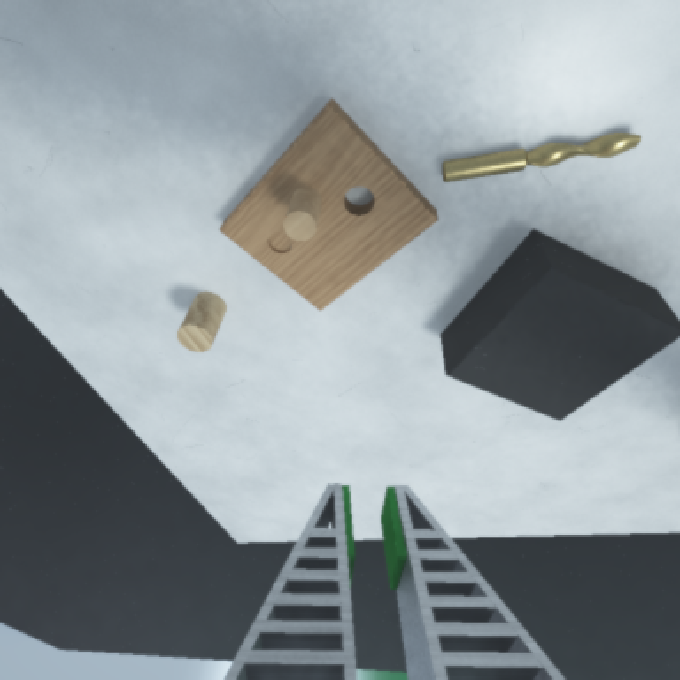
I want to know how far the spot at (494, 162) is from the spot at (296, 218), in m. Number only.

0.10

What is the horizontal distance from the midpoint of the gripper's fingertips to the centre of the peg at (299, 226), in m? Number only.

0.04

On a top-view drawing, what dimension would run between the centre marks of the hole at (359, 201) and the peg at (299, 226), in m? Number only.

0.03

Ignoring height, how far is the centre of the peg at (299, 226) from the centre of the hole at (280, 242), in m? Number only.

0.03

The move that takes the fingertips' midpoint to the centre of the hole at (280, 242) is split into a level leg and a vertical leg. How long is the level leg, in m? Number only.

0.05

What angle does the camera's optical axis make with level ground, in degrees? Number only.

47

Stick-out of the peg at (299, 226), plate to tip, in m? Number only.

0.03

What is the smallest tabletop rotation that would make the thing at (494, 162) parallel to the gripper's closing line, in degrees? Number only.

14

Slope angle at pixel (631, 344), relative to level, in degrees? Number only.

0

